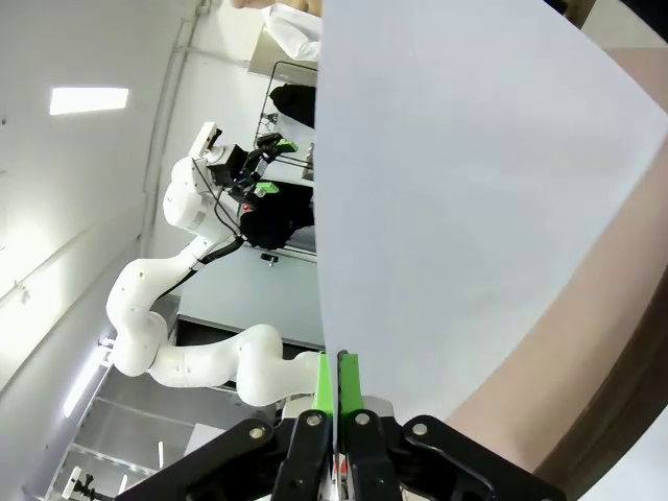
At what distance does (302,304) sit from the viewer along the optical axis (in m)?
5.19

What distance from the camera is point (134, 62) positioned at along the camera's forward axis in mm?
2753

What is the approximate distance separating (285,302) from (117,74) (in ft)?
11.72

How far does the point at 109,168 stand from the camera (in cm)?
295.7

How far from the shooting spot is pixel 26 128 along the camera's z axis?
1.63m

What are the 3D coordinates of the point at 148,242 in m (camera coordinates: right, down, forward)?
(-2.396, -0.237, 4.432)

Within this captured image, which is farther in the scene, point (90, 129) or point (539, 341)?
point (90, 129)

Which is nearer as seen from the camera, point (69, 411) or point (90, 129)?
point (90, 129)

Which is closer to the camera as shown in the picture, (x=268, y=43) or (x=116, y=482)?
(x=116, y=482)

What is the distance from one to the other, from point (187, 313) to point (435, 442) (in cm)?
539.6

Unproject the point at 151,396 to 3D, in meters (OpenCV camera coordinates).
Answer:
(-1.982, 1.456, 3.558)

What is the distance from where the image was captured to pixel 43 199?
2.04m

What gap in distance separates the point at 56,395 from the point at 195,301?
261.5 centimetres

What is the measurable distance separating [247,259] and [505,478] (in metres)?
5.09

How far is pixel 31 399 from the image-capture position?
82.48 inches

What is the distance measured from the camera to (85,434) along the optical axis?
2735 millimetres

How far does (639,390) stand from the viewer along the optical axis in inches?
7.16
